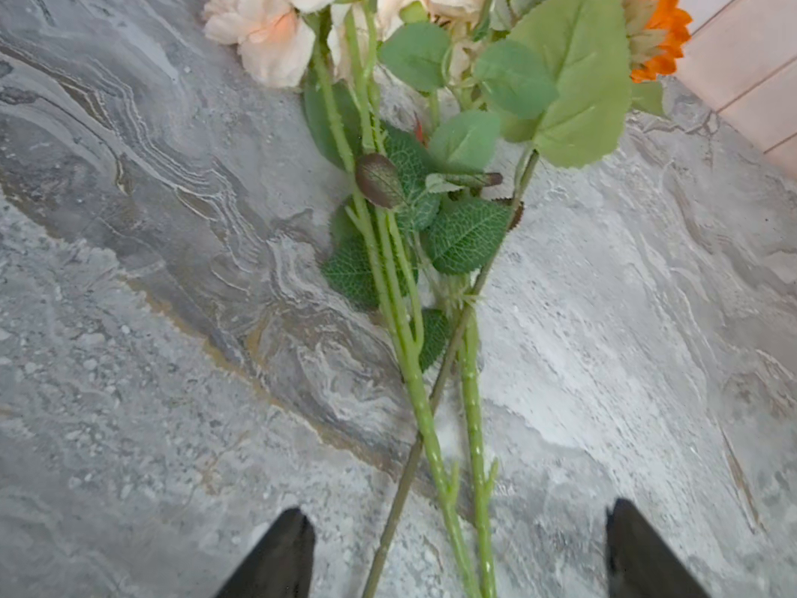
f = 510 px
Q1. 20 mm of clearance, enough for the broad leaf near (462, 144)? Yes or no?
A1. no

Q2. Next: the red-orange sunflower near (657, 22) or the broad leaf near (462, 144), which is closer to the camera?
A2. broad leaf

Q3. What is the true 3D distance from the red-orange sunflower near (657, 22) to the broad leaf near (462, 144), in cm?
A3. 14.7

